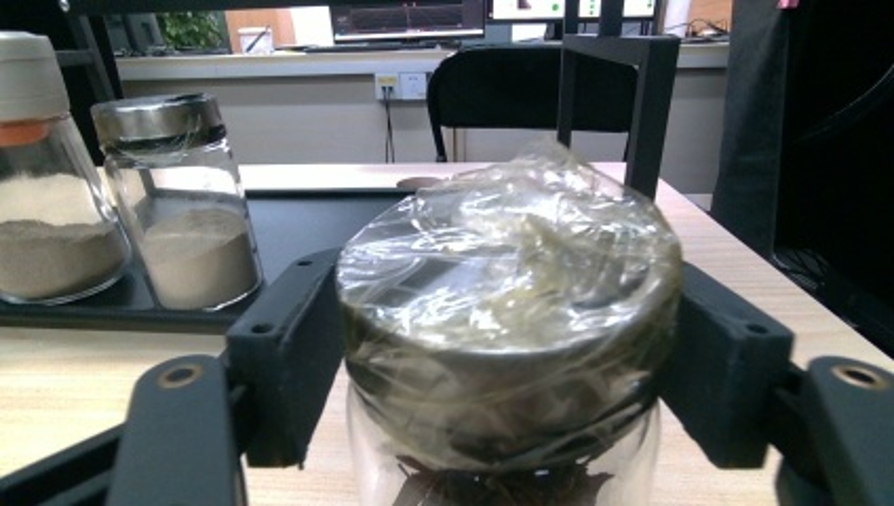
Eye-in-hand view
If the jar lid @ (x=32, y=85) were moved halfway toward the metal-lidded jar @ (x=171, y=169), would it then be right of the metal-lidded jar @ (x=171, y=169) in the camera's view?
No
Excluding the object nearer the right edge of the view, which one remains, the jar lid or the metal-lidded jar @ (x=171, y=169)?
The jar lid
